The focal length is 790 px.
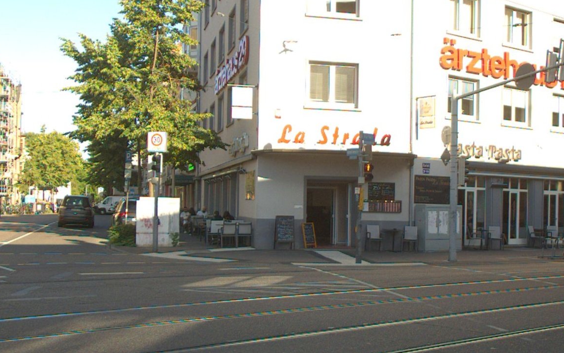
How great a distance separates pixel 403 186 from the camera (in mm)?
28353

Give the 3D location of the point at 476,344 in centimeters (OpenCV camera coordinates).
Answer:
(213, 175, 857)

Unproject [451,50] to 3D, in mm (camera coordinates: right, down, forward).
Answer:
(6435, -4530, 29836)

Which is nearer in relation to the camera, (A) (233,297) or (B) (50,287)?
(A) (233,297)

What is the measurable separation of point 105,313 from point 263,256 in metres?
14.2

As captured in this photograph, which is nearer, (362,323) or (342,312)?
(362,323)

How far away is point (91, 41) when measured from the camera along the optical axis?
2921 cm

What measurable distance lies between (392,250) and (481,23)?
31.5 feet

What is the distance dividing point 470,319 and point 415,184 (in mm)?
18266

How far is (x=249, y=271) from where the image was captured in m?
18.5

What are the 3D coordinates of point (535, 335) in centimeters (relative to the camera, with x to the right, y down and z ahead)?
(300, 179, 924)

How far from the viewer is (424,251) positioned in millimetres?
28204

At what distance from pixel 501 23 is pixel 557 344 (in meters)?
25.0

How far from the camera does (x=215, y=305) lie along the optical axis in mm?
11797

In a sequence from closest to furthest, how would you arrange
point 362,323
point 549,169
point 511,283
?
point 362,323 < point 511,283 < point 549,169

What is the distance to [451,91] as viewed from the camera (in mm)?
30285

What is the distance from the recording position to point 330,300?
1255cm

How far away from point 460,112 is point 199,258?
12641mm

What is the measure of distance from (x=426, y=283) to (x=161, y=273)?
5.74 metres

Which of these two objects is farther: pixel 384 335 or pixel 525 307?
pixel 525 307

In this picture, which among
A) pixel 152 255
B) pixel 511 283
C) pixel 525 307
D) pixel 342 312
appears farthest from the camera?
pixel 152 255

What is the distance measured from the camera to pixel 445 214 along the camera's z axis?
28837 mm

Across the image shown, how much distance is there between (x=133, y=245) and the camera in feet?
90.9
